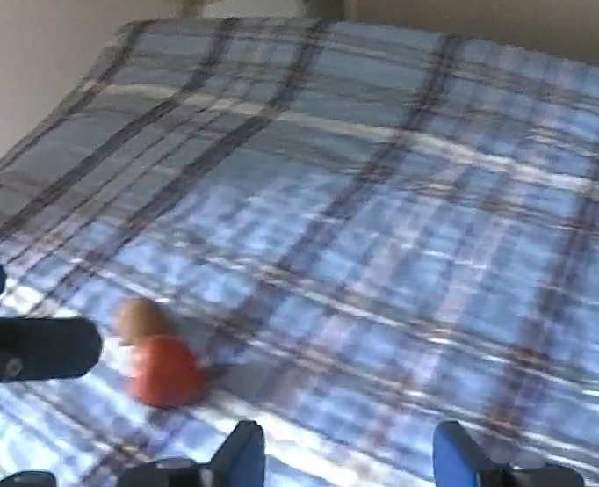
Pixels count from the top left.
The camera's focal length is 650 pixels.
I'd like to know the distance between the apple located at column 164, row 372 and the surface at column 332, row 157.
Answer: about 0.194 meters
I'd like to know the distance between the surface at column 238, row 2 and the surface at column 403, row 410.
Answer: about 0.526 meters
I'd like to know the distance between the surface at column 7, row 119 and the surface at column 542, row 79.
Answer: about 0.466 meters
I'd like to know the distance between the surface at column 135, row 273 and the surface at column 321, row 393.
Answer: about 0.130 meters
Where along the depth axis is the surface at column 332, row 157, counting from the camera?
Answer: about 0.399 meters
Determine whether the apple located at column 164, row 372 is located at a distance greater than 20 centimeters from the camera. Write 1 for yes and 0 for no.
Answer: 1
